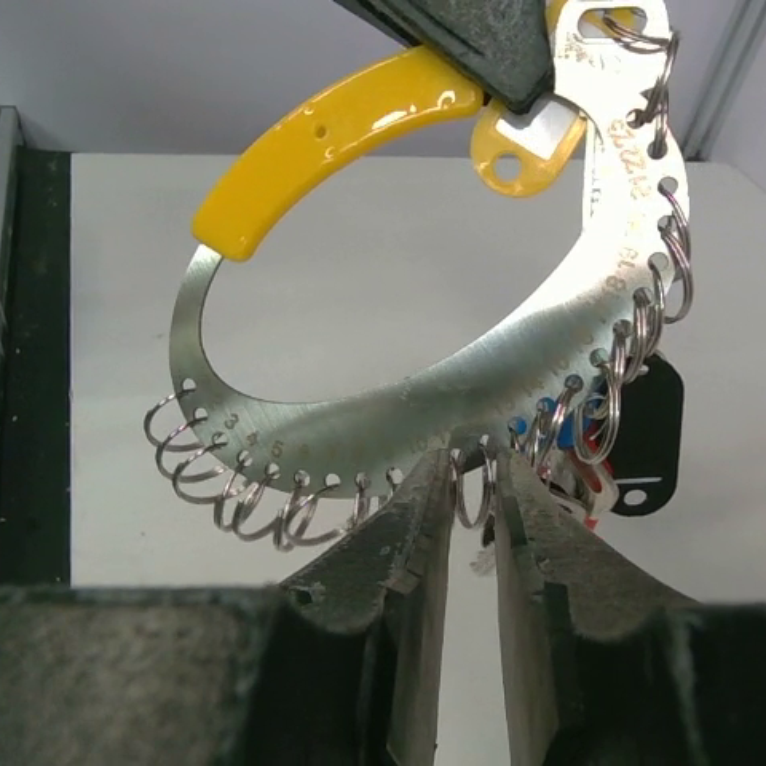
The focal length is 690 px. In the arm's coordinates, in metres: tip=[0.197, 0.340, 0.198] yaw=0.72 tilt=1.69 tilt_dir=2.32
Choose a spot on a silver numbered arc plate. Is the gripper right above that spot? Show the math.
Silver numbered arc plate: at (358, 434)
Where the gripper would land: (385, 760)
Gap right in the picture ≈ -0.025 m
Gap up in the picture ≈ 0.008 m
Picture right, in the arm's axes = (cos(yaw), sin(yaw)) = (cos(0.72), sin(0.72)) = (0.752, 0.659)
Picture up, in the arm's axes = (-sin(yaw), cos(yaw)) = (-0.659, 0.752)
Move = gap right × picture right + gap up × picture up = -0.025 × (0.752, 0.659) + 0.008 × (-0.659, 0.752) = (-0.024, -0.010) m
Goal = tip + move = (0.197, 0.340) + (-0.024, -0.010) = (0.173, 0.330) m
Distance to move = √((-0.024)² + (-0.010)²) = 0.026 m
Lined up (within 0.02 m)? 0.026 ≥ 0.02, so no
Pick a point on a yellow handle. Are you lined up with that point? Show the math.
Yellow handle: at (406, 94)
Where the gripper would land: (385, 760)
Gap right in the picture ≈ -0.025 m, ignoring height (the point only appears right of the landing spot because of the viewpoint)
Gap up in the picture ≈ 0.055 m
Picture right, in the arm's axes = (cos(yaw), sin(yaw)) = (cos(0.72), sin(0.72)) = (0.752, 0.659)
Picture up, in the arm's axes = (-sin(yaw), cos(yaw)) = (-0.659, 0.752)
Move = gap right × picture right + gap up × picture up = -0.025 × (0.752, 0.659) + 0.055 × (-0.659, 0.752) = (-0.055, 0.025) m
Goal = tip + move = (0.197, 0.340) + (-0.055, 0.025) = (0.142, 0.365) m
Distance to move = √((-0.055)² + 0.025²) = 0.060 m
Lined up (within 0.02 m)? 0.060 ≥ 0.02, so no
